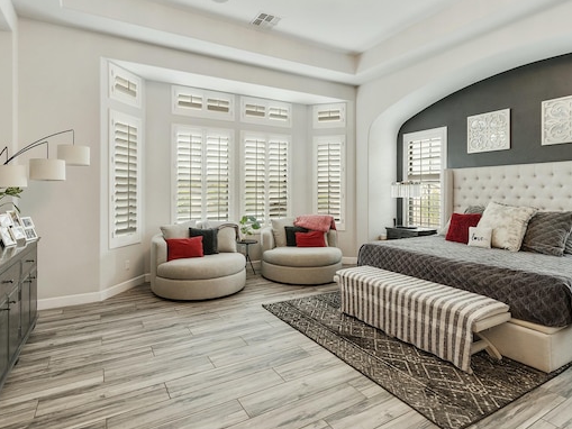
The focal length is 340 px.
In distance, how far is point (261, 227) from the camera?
5.73 metres

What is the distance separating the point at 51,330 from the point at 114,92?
278 centimetres

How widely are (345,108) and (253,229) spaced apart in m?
2.66

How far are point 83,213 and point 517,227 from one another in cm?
477

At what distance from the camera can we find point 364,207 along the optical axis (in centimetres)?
589

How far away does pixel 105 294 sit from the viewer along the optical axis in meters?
3.97

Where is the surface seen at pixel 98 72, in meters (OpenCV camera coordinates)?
(-2.17, -1.64, 3.80)

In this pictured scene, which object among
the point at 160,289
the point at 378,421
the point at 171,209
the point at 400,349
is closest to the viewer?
the point at 378,421

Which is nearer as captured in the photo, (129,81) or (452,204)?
(129,81)

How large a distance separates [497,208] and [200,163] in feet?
13.1

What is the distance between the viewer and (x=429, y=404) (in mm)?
2124

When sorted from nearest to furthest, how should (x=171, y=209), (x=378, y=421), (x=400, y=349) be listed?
1. (x=378, y=421)
2. (x=400, y=349)
3. (x=171, y=209)

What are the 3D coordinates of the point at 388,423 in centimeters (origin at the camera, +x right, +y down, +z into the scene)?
(57, 119, 196)

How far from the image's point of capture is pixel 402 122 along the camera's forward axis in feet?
20.1

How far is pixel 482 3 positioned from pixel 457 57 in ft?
2.35

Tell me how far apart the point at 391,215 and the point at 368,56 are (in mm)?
2686

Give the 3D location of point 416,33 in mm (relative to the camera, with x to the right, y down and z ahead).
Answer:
(1644, -2312, 4475)

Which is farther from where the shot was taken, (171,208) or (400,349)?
(171,208)

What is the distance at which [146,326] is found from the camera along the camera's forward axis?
325 centimetres

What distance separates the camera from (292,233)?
533 cm

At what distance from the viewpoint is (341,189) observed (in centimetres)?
607

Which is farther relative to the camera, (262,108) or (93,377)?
(262,108)

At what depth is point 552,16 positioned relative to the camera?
12.0ft
